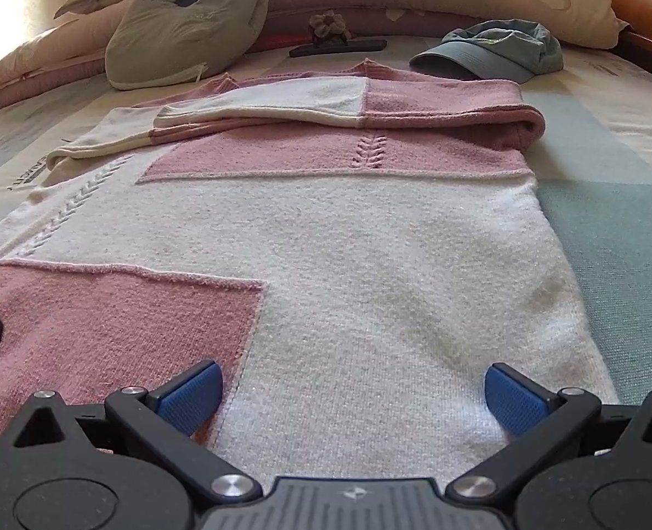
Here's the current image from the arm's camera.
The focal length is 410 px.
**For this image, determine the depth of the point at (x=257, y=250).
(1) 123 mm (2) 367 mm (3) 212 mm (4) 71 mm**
3

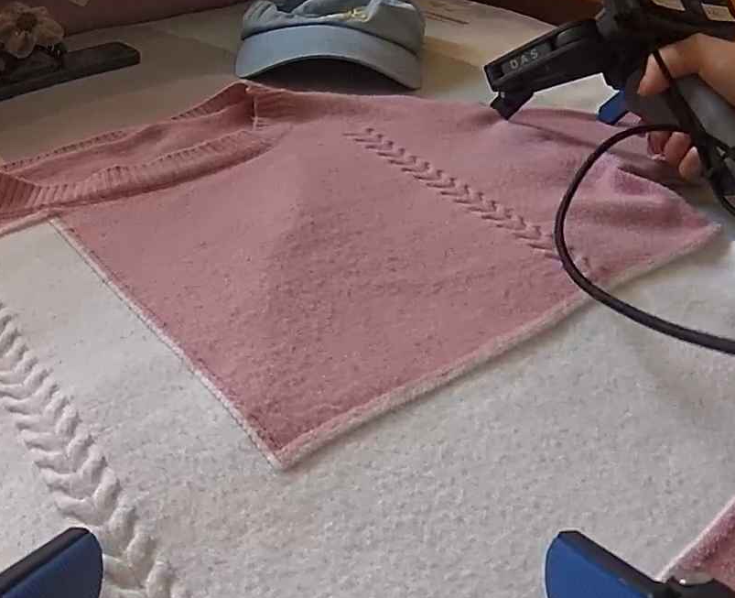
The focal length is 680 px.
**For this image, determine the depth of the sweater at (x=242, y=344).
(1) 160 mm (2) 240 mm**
2

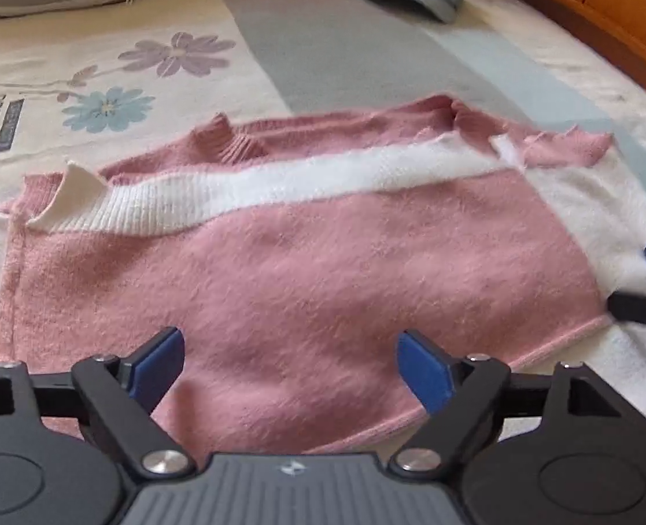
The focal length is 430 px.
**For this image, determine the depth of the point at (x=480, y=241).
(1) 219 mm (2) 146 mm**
1

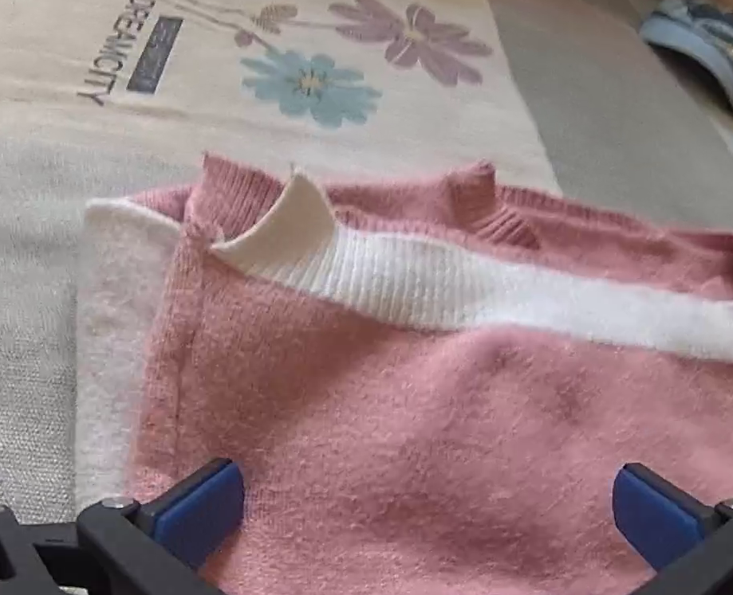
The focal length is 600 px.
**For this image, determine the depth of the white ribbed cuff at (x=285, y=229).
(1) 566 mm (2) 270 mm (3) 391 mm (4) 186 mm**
4

